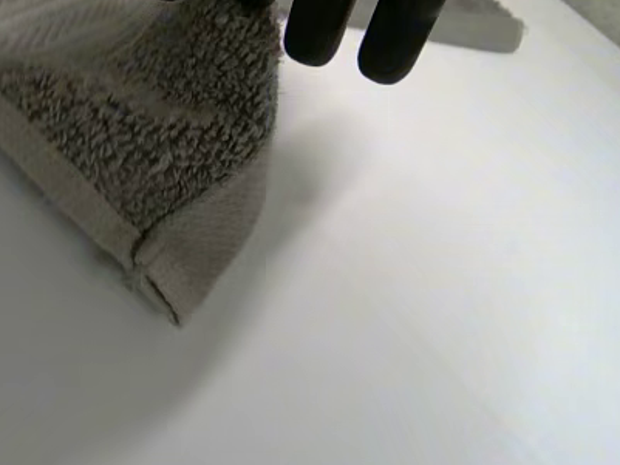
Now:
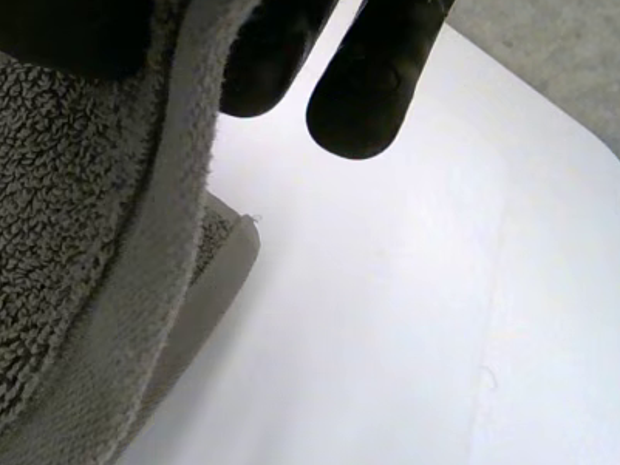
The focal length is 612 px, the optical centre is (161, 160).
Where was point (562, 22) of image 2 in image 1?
out of view
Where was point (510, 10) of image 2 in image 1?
out of view
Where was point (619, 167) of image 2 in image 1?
out of view
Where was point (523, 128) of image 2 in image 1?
out of view
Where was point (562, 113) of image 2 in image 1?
out of view
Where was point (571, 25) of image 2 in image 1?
out of view
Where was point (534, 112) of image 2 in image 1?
out of view
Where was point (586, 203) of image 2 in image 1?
out of view
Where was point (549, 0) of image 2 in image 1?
out of view
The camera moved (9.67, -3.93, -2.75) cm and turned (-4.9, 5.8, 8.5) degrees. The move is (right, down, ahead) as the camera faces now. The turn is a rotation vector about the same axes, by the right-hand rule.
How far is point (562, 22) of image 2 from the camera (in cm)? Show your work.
In image 1: out of view, so can't triangulate
Depth by eye ≈ 55.1 cm
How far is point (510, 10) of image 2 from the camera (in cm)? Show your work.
In image 1: out of view, so can't triangulate
Depth by eye ≈ 56.7 cm
